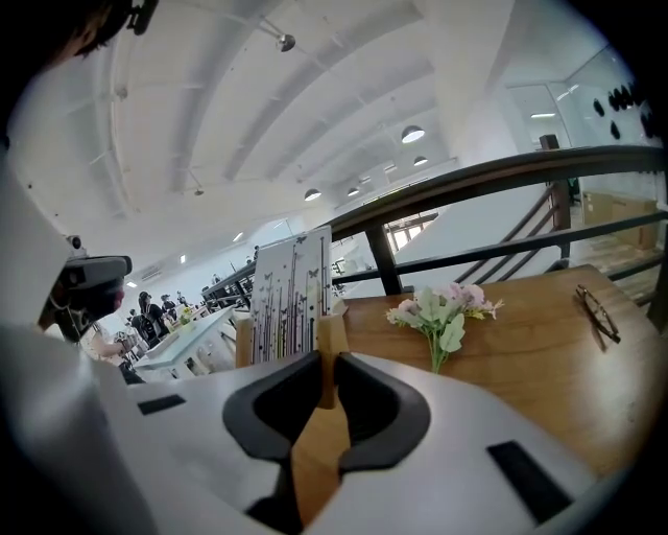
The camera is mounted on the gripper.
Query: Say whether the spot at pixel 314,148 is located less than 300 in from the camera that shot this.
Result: Yes.
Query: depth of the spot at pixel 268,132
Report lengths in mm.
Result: 2660 mm.
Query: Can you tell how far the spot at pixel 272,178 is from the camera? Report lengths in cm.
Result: The spot at pixel 272,178 sits about 450.9 cm away.
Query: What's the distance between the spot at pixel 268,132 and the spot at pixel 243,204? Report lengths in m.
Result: Straight line: 2.148 m.
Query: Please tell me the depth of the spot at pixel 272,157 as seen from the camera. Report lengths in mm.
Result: Somewhere near 3703 mm.
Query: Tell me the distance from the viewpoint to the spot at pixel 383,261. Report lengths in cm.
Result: 51.7 cm or so.
